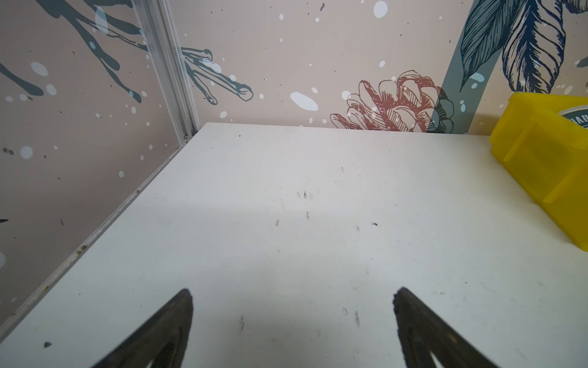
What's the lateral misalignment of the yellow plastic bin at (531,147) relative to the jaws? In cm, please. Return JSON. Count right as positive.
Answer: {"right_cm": 34.6}
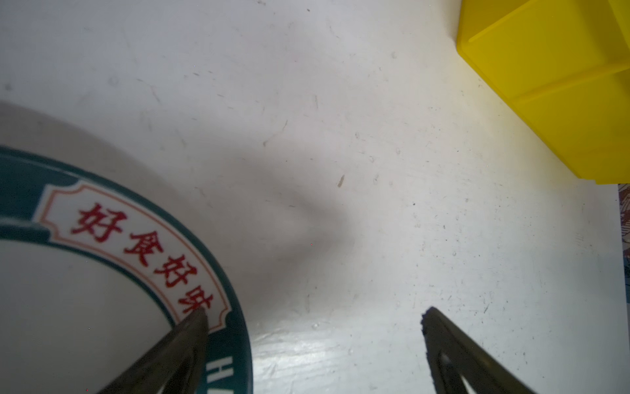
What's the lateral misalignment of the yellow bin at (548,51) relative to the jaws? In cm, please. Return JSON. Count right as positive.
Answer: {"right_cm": 19.6}
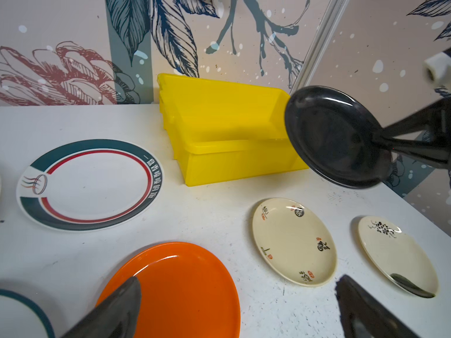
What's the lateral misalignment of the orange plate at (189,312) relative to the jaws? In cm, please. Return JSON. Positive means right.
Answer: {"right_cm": -5.4}
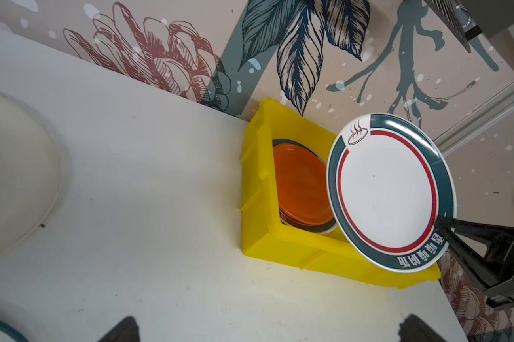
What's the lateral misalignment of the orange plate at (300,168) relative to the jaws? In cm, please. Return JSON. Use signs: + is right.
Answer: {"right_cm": 6.3}
